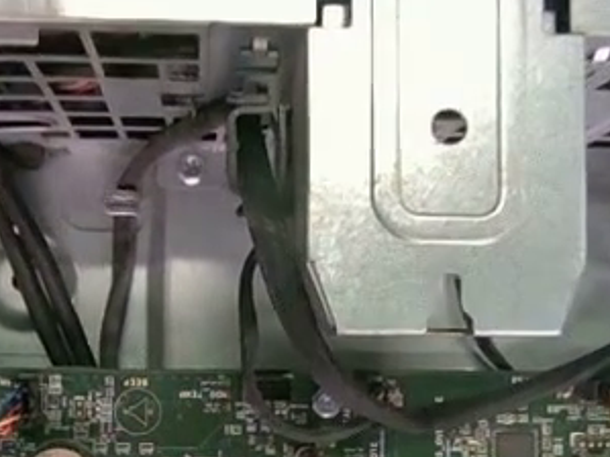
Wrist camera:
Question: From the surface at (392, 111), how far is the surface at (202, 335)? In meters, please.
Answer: 0.108

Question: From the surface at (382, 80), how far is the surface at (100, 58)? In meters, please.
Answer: 0.056

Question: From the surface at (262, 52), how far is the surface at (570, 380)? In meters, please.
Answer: 0.123

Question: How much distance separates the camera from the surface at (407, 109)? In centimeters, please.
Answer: 14.3

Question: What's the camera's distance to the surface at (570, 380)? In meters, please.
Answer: 0.216

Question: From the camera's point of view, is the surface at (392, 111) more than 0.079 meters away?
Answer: yes

